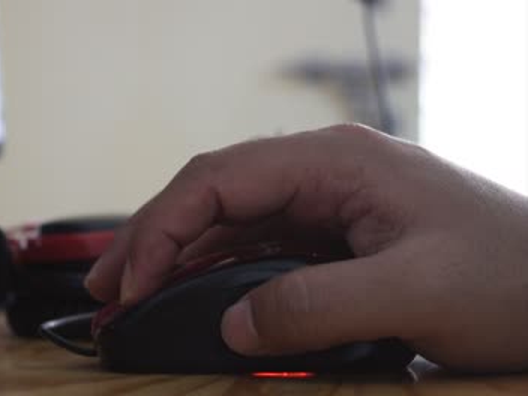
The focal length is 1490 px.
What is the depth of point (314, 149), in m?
0.556
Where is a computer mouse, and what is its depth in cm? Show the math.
Pixel: (200, 314)
Edges: (95, 320), (413, 353)
Size in pixels = √((413 - 95)² + (353 - 320)²) = 320 px
Physical size ≈ 11.5 cm
Depth = focal length × physical size / size in pixels = 1490 × 11.5 / 320 = 53.5 cm
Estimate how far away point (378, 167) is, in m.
0.547
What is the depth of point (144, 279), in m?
0.557
